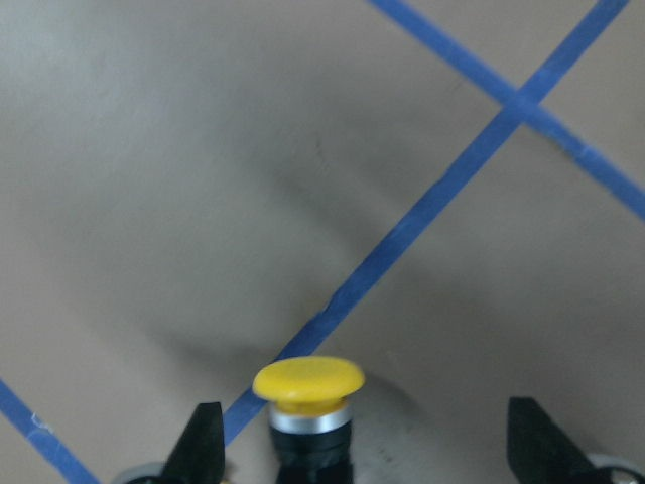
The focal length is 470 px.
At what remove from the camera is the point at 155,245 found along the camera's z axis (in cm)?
20.3

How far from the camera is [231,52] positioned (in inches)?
8.19

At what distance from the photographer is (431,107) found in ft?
0.656

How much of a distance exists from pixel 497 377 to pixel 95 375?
0.169 meters

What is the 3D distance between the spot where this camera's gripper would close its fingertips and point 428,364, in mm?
44

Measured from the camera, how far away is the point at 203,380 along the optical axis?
198 mm

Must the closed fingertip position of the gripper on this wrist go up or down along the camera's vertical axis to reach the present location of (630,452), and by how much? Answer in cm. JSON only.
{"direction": "down", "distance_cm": 2.5}

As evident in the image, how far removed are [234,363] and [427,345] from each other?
0.266 ft

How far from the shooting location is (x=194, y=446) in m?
0.120

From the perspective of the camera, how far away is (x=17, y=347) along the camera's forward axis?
204 mm

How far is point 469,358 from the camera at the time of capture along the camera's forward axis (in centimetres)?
19.1

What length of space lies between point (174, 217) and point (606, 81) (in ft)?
0.632

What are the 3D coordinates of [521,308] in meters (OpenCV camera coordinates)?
(0.080, 0.026, 0.191)

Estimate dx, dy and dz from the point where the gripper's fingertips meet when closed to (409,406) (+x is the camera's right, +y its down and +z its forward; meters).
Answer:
(0.022, 0.009, 0.031)

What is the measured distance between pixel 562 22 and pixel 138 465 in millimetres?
261

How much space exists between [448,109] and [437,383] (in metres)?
0.115

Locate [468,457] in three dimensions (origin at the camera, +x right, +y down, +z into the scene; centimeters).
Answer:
(5.7, 8.6, 18.8)

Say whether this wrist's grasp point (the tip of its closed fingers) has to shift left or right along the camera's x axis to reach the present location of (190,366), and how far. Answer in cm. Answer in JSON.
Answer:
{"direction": "left", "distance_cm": 6.9}

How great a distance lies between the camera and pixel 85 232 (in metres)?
0.206

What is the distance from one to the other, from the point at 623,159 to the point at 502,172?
0.163ft

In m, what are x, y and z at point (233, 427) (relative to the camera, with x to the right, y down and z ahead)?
(-0.038, 0.076, 0.195)

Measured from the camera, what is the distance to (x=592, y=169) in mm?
193
